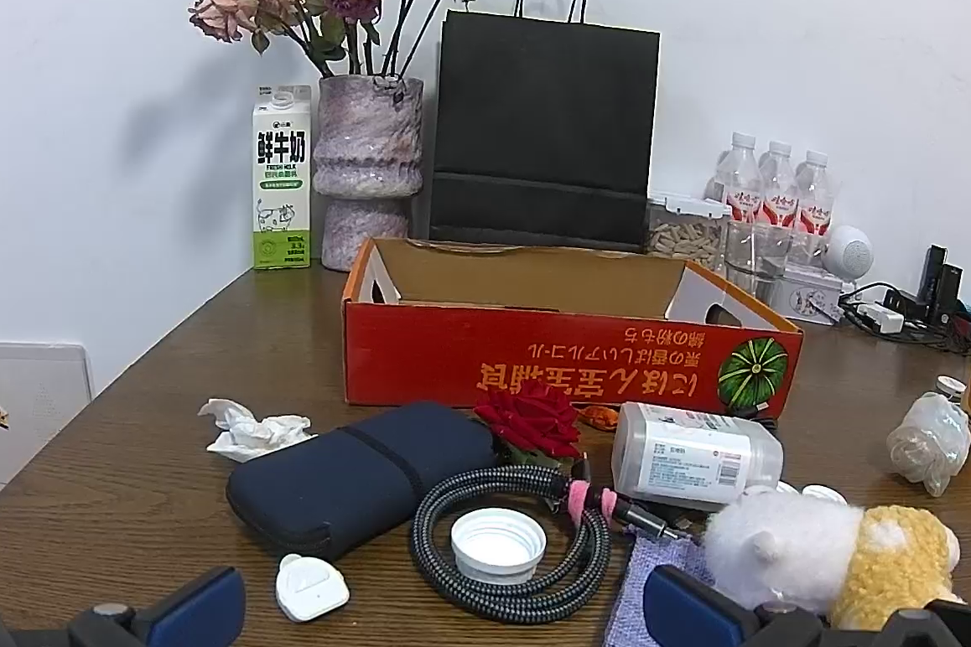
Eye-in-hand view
### To push the fluffy plush toy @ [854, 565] aside, should the gripper travel along the left or right part of the frame?
A) left
B) right
B

### Treating the picture as a map oriented with north at the top, which is further south: the rose @ [537, 421] or the fluffy plush toy?
A) the rose
B) the fluffy plush toy
B

### Would a gripper nudging the fluffy plush toy straight to the image's closest side edge push it left or right?
A) left
B) right
B

### If the navy case @ [318, 497] had to be moved to sit on the centre marker, should it go left or right?
A) right
B) left
A

